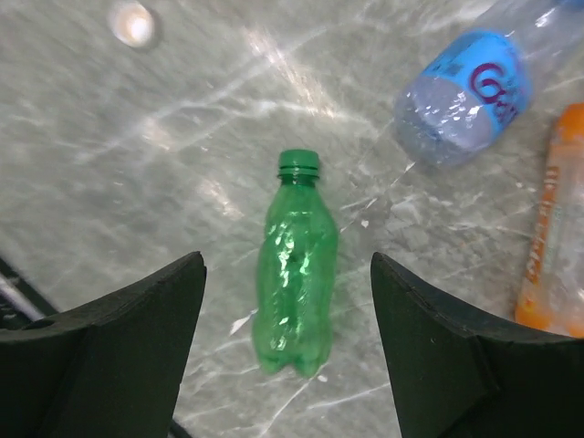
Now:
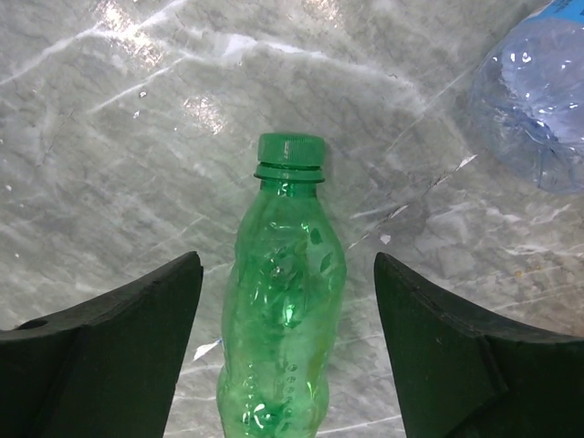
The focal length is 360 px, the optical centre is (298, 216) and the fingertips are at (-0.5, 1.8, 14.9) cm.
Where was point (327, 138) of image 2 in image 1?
[320, 156]
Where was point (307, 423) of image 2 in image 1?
[314, 357]
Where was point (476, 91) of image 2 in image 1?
[400, 117]
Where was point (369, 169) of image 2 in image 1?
[348, 175]
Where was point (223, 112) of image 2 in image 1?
[257, 145]
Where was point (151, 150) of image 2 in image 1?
[211, 171]
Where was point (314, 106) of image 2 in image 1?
[312, 138]
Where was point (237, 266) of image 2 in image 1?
[265, 249]
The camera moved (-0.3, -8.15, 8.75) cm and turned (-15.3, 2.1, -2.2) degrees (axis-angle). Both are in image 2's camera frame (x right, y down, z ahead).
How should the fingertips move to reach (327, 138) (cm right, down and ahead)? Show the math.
Same point in image 1: (320, 156)
Lens distortion: small
With the camera's turn undone = (320, 156) rotated by (15.3, -2.1, 2.2) degrees = (312, 51)
Parallax in y = 51 - 138 = -87 px
Pixels from centre = 51 - 216 = -165 px
Depth = (focal length * move down - pixels from centre * move ahead) / parallax = (360 * (-8.15) - (-165) * 8.75) / (-87) = (-2934 - (-1443.75)) / (-87) = -1490.25 / (-87) = 17.1 cm
Right of the camera = (x - centre x) * depth / focal length = (327 - 298) * 17.1 / 360 = 1.4 cm
Down from the camera = (y - centre y) * depth / focal length = (138 - 216) * 17.1 / 360 = -3.7 cm
Offset = (right, down, depth) - fingertips = (1.4, -3.7, 17.1) - (-0.5, 1.8, 14.9) = (1.9, -5.5, 2.2) cm
Between the fingers? no
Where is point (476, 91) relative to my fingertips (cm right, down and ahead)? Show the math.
Same point in image 1: (400, 117)
Lens distortion: small
With the camera's turn undone = (400, 117) rotated by (15.3, -2.1, 2.2) degrees = (403, 9)
Parallax in y = 9 - 91 = -82 px
Pixels from centre = 9 - 216 = -207 px
Depth = (focal length * move down - pixels from centre * move ahead) / parallax = (360 * (-8.15) - (-207) * 8.75) / (-82) = (-2934 - (-1811.25)) / (-82) = -1122.75 / (-82) = 13.7 cm
Right of the camera = (x - centre x) * depth / focal length = (476 - 298) * 13.7 / 360 = 6.8 cm
Down from the camera = (y - centre y) * depth / focal length = (91 - 216) * 13.7 / 360 = -4.8 cm
Offset = (right, down, depth) - fingertips = (6.8, -4.8, 13.7) - (-0.5, 1.8, 14.9) = (7.3, -6.6, -1.2) cm
Between the fingers? no
